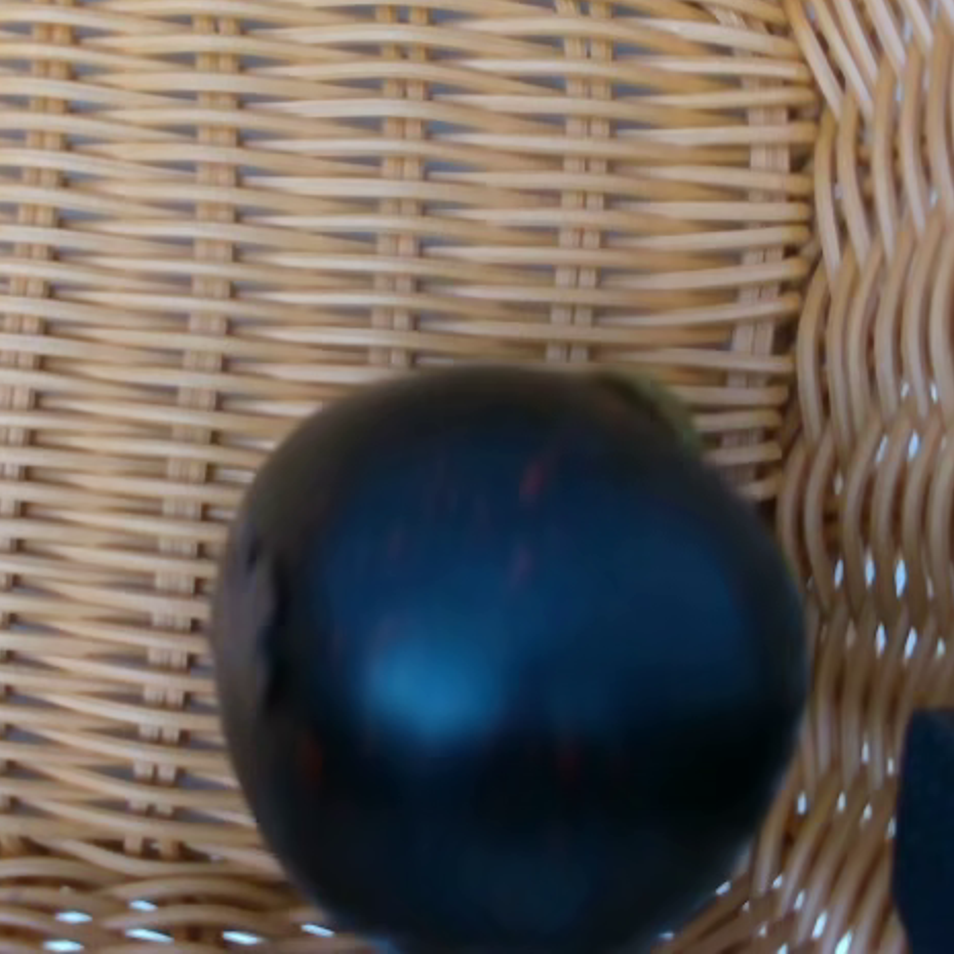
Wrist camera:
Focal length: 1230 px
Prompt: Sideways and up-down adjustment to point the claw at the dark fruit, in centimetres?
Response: right: 0.7 cm, up: 1.8 cm

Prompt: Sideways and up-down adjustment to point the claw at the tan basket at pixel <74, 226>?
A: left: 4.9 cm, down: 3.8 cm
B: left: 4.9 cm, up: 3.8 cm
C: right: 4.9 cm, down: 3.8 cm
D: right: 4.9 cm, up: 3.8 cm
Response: B

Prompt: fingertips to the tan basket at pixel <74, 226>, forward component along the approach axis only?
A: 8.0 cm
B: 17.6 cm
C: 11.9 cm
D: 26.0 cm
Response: A

